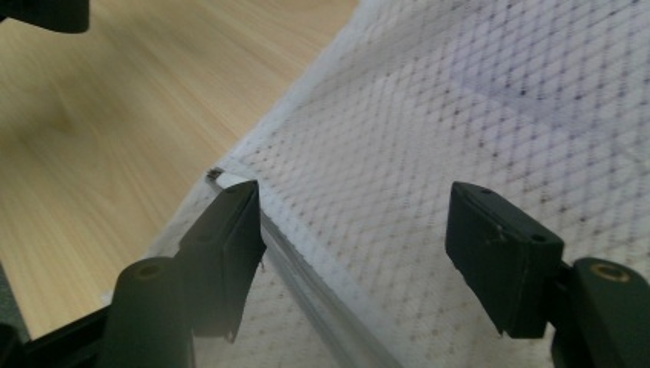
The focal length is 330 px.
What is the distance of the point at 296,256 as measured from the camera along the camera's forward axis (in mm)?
150

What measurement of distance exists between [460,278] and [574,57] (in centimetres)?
10.1

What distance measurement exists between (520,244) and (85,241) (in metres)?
0.210

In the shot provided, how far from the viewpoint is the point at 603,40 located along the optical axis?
130 mm

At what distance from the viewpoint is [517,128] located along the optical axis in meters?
0.141

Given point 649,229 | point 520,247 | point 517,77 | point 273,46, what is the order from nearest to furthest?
1. point 520,247
2. point 649,229
3. point 517,77
4. point 273,46

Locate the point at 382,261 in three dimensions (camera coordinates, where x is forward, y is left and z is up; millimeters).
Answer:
(138, -25, -32)

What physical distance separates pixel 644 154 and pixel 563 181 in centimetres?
2.6

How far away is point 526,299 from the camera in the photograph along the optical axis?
6.8 centimetres

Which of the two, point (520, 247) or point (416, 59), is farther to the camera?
point (416, 59)

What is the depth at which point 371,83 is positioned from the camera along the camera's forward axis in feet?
0.541

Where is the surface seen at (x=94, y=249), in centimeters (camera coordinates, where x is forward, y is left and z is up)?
(18.1, 12.6, -3.5)

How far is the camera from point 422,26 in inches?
6.32

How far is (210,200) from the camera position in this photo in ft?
0.568

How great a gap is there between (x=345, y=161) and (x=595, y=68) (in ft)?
0.352

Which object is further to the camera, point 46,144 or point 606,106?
point 46,144

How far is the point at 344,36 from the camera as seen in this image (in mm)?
170

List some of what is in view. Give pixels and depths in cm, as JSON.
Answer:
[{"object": "zipper", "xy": [307, 269], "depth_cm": 14.7}]
